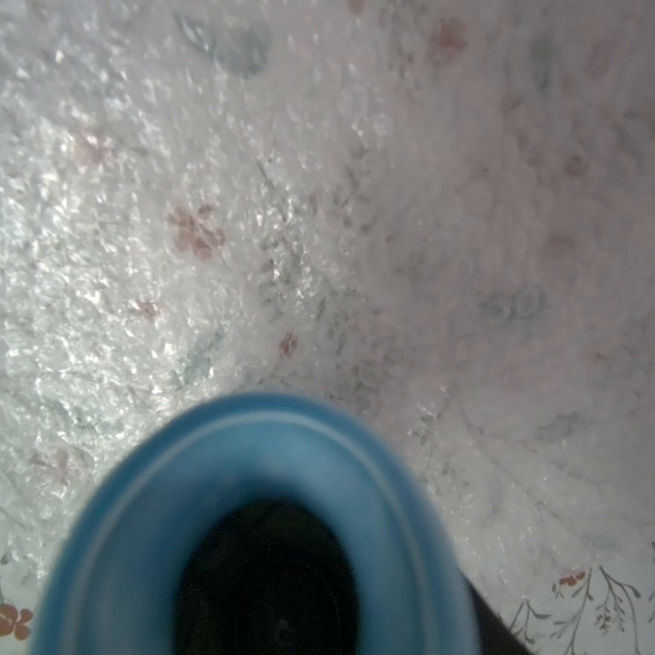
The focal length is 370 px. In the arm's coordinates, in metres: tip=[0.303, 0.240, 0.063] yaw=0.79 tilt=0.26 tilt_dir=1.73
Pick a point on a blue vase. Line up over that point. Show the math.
Blue vase: at (213, 499)
Going straight down, the gripper lands at: (266, 428)
Gap right in the image ≈ -0.019 m
Gap up in the image ≈ 0.004 m
Image right, in the arm's axes = (cos(yaw), sin(yaw)) = (cos(0.79), sin(0.79)) = (0.704, 0.710)
Image up, in the arm's axes = (-sin(yaw), cos(yaw)) = (-0.710, 0.704)
Move = gap right × image right + gap up × image up = -0.019 × (0.704, 0.710) + 0.004 × (-0.710, 0.704) = (-0.016, -0.011) m
Target = tip + move = (0.303, 0.240) + (-0.016, -0.011) = (0.287, 0.229) m
Length of the move = √((-0.016)² + (-0.011)²) = 0.019 m
Lined up before the move (within 0.02 m)? 0.019 < 0.02, so yes
